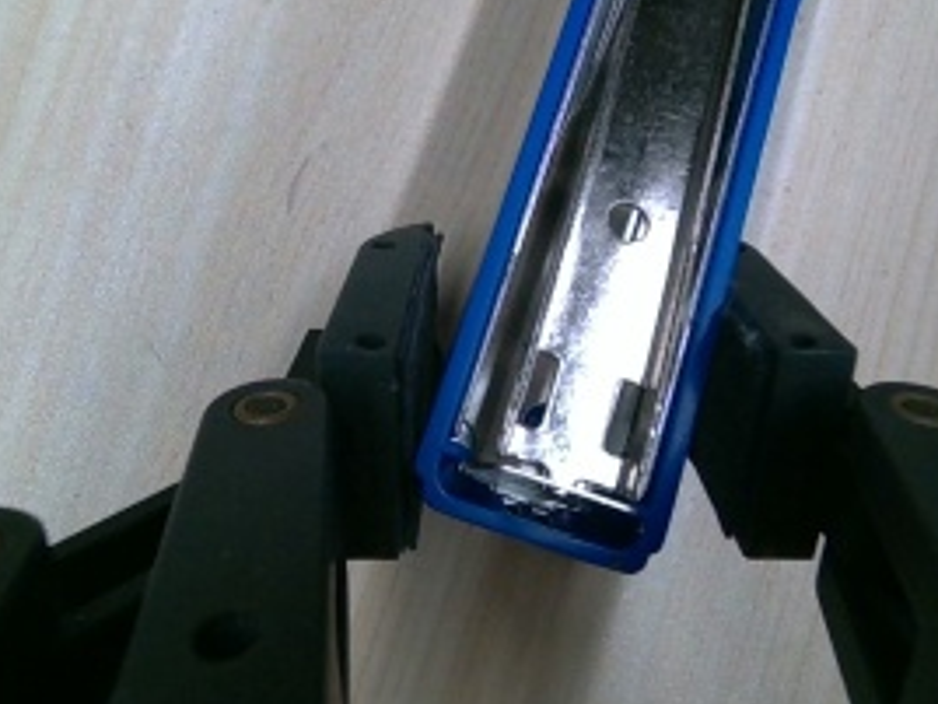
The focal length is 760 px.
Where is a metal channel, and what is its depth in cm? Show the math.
Position in the image: (586, 341)
Edge pixels: (548, 160), (714, 204)
Apparent size = sqrt((714 - 548)^2 + (204 - 160)^2) = 172 px
True size ≈ 1.8 cm
Distance from the camera = focal length * true size / apparent size = 760 * 1.8 / 172 = 8.0 cm
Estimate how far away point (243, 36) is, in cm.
11.7
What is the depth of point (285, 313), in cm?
11.2
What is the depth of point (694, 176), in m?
0.080
